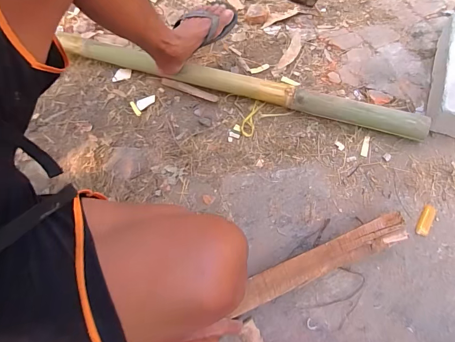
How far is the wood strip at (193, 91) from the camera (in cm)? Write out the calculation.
Edges: (160, 79), (218, 100)
Real size ~ 17.4 cm
Size in the image = sqrt((218 - 160)**2 + (100 - 79)**2) = 62 px
Focal length ~ 310 px
Distance from the camera = focal length * real size / size in the image = 310 * 17.4 / 62 = 87.0 cm
